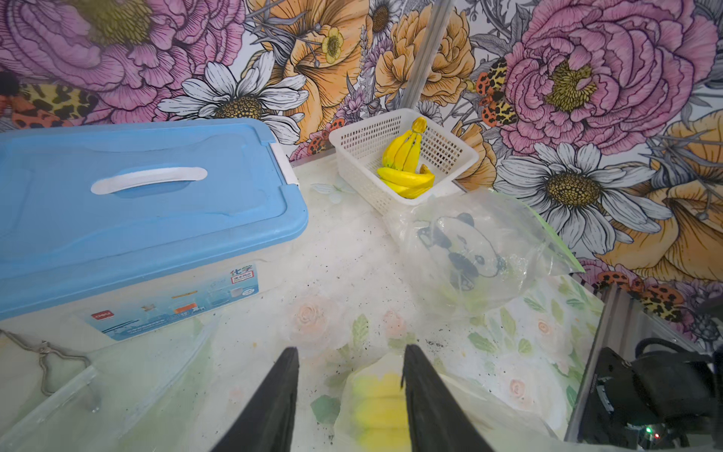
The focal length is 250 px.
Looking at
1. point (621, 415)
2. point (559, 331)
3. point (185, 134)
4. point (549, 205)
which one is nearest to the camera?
point (185, 134)

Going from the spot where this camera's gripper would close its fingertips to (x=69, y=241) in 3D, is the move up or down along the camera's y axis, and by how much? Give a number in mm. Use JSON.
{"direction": "up", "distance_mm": 30}

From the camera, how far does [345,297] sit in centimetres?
46.2

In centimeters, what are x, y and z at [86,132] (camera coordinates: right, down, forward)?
(-34.6, -10.5, 32.8)

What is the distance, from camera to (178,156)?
0.343 metres

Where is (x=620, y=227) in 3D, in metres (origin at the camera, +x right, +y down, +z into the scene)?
(0.627, 0.020, 0.596)

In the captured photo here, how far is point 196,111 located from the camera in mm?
467

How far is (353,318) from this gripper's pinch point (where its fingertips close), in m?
0.361

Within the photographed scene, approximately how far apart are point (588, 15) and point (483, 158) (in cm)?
34.5

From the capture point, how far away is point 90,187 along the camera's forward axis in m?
0.282

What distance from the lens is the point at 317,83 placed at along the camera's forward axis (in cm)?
60.3

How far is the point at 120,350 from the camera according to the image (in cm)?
34.0

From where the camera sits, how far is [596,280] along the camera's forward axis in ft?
2.186

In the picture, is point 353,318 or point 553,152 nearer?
point 353,318

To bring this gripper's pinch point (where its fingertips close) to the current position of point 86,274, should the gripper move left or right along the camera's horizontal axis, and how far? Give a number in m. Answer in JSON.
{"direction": "left", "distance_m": 0.239}

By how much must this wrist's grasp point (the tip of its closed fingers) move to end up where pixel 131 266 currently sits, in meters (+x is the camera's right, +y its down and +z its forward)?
(-0.210, -0.008, 0.145)

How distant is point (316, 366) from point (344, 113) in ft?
1.961

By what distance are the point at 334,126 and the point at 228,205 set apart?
49.1cm

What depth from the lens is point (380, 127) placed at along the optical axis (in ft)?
2.397

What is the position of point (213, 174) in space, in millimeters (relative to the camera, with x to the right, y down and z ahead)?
(-187, -55, 338)

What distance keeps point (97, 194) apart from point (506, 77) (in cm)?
83.6

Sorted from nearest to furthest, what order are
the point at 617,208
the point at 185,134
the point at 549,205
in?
the point at 185,134 < the point at 617,208 < the point at 549,205

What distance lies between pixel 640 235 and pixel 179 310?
36.36 inches

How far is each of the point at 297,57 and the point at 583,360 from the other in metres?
0.799

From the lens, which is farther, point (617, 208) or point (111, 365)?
point (617, 208)

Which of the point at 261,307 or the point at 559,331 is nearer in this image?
the point at 261,307

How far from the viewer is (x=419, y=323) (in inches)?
18.07
